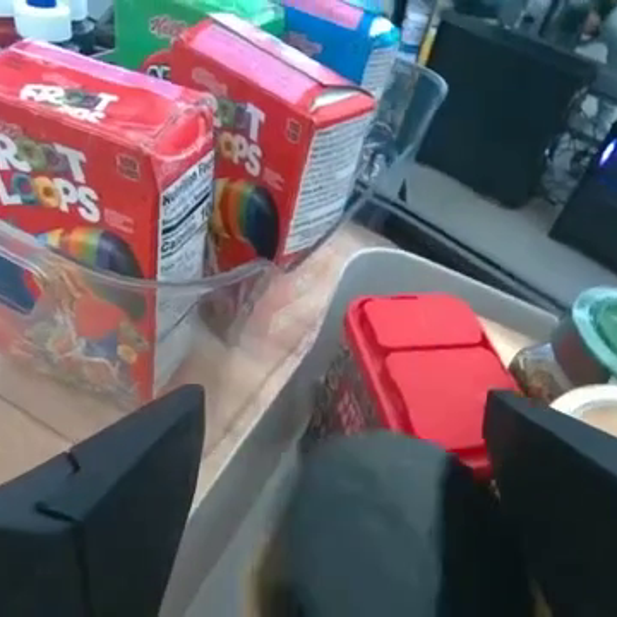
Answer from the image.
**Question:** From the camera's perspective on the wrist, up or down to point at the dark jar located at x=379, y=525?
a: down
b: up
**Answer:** a

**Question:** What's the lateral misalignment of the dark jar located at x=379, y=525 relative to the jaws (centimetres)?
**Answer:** 0.2 cm right.

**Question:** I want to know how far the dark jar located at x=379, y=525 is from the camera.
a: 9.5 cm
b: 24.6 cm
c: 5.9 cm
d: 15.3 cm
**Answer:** a

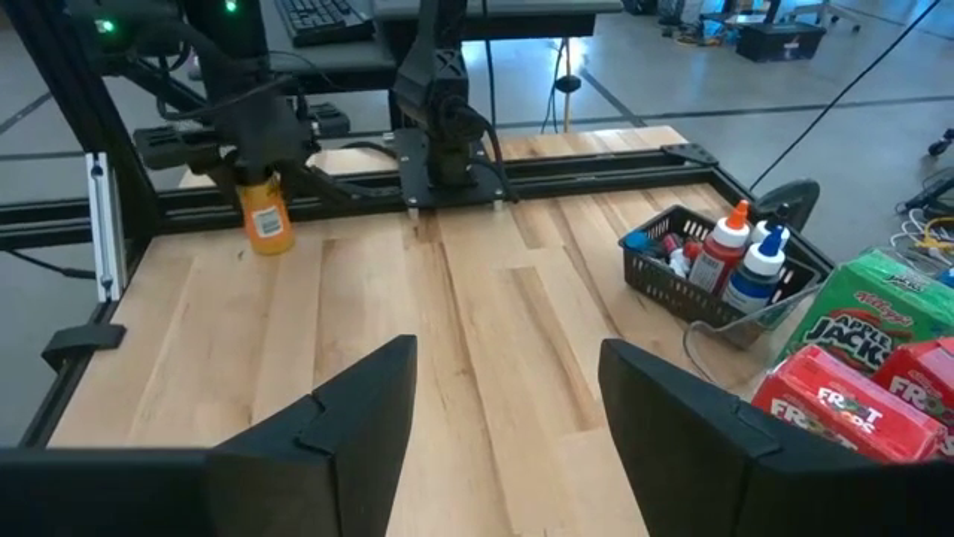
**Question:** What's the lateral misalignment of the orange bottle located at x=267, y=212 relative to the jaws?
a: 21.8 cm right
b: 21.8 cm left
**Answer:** b

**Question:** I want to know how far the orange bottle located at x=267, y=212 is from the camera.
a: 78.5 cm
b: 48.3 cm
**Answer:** b

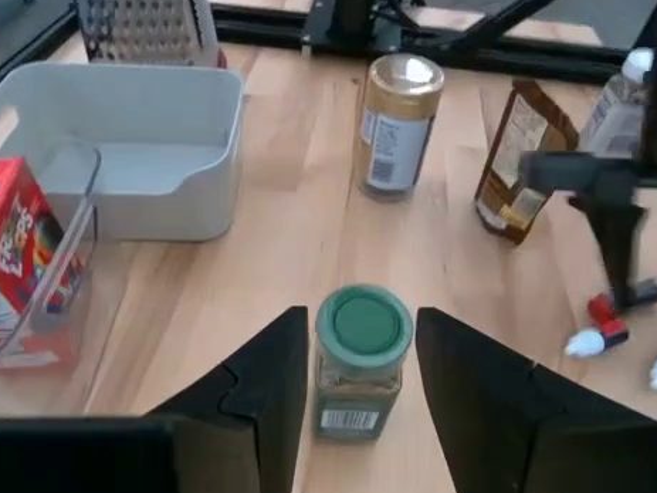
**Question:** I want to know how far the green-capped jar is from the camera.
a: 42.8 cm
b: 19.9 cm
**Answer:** b

